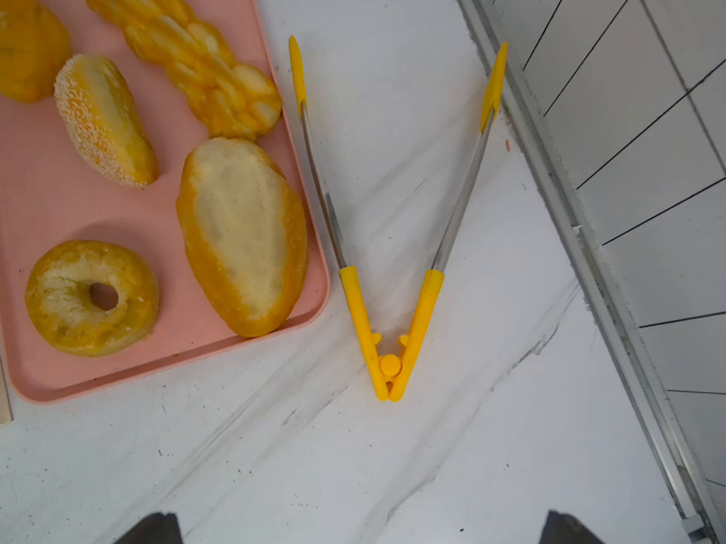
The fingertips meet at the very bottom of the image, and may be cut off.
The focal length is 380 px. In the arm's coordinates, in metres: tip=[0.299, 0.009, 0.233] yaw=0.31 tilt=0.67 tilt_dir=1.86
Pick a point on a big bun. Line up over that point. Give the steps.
Big bun: at (243, 237)
Going straight down, the gripper lands at: (358, 444)
Offset right in the picture ≈ -0.081 m
Offset up in the picture ≈ 0.137 m
Picture right, in the arm's axes = (cos(yaw), sin(yaw)) = (cos(0.31), sin(0.31)) = (0.952, 0.305)
Picture up, in the arm's axes = (-sin(yaw), cos(yaw)) = (-0.305, 0.952)
Move = offset right × picture right + offset up × picture up = -0.081 × (0.952, 0.305) + 0.137 × (-0.305, 0.952) = (-0.119, 0.106) m
Goal = tip + move = (0.299, 0.009) + (-0.119, 0.106) = (0.180, 0.115) m
Distance to move = √((-0.119)² + 0.106²) = 0.159 m
Lined up to begin with (within 0.02 m)? 0.159 ≥ 0.02, so no
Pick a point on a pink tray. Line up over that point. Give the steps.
Pink tray: at (6, 172)
Going straight down, the gripper lands at: (358, 444)
Offset right in the picture ≈ -0.313 m
Offset up in the picture ≈ 0.217 m
Picture right, in the arm's axes = (cos(yaw), sin(yaw)) = (cos(0.31), sin(0.31)) = (0.952, 0.305)
Picture up, in the arm's axes = (-sin(yaw), cos(yaw)) = (-0.305, 0.952)
Move = offset right × picture right + offset up × picture up = -0.313 × (0.952, 0.305) + 0.217 × (-0.305, 0.952) = (-0.364, 0.111) m
Goal = tip + move = (0.299, 0.009) + (-0.364, 0.111) = (-0.065, 0.120) m
Distance to move = √((-0.364)² + 0.111²) = 0.381 m
Lined up to begin with (within 0.02 m)? 0.381 ≥ 0.02, so no
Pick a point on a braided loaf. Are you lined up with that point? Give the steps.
Braided loaf: at (194, 66)
Going straight down, the gripper lands at: (358, 444)
Offset right in the picture ≈ -0.142 m
Offset up in the picture ≈ 0.295 m
Picture right, in the arm's axes = (cos(yaw), sin(yaw)) = (cos(0.31), sin(0.31)) = (0.952, 0.305)
Picture up, in the arm's axes = (-sin(yaw), cos(yaw)) = (-0.305, 0.952)
Move = offset right × picture right + offset up × picture up = -0.142 × (0.952, 0.305) + 0.295 × (-0.305, 0.952) = (-0.225, 0.238) m
Goal = tip + move = (0.299, 0.009) + (-0.225, 0.238) = (0.074, 0.247) m
Distance to move = √((-0.225)² + 0.238²) = 0.328 m
Lined up (within 0.02 m)? 0.328 ≥ 0.02, so no
